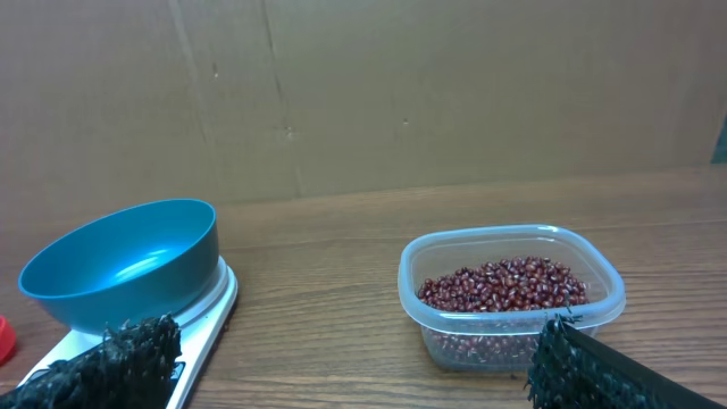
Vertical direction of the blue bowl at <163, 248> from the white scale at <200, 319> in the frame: up
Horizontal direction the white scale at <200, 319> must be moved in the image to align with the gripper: right.
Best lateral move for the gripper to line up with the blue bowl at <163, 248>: left.
